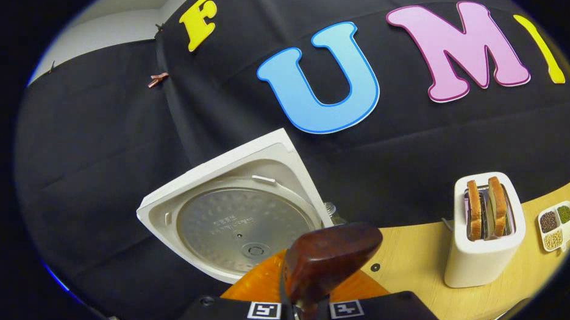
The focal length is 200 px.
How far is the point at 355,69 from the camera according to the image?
393 mm

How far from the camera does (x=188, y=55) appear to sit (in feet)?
1.931

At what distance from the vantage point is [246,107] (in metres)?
0.603

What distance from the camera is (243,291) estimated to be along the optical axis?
7.6 cm

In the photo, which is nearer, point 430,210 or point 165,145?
point 430,210

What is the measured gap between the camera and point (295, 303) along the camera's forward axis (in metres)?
0.071

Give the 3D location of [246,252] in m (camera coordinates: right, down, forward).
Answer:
(-0.056, 0.146, 0.243)

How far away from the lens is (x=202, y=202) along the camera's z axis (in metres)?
0.202

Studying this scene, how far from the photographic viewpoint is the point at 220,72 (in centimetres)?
58.0

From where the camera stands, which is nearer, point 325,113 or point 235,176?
point 235,176

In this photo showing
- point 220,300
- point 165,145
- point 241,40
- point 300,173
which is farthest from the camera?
point 165,145

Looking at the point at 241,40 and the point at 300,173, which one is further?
the point at 241,40

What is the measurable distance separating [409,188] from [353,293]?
1.539 feet

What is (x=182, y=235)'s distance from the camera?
21.9 centimetres

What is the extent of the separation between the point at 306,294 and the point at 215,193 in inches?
6.19

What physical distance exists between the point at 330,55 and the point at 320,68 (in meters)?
0.048

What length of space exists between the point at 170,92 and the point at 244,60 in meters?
0.370

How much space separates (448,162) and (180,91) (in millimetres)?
932

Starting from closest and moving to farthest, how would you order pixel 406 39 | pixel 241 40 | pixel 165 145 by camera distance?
pixel 406 39 < pixel 241 40 < pixel 165 145

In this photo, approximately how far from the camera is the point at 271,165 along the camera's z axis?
0.610 ft

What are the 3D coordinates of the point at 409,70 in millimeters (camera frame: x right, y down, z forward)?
(277, -235, 332)

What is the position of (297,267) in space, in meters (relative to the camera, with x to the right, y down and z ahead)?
(0.004, 0.044, 0.061)

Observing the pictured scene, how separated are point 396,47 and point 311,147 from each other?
378mm
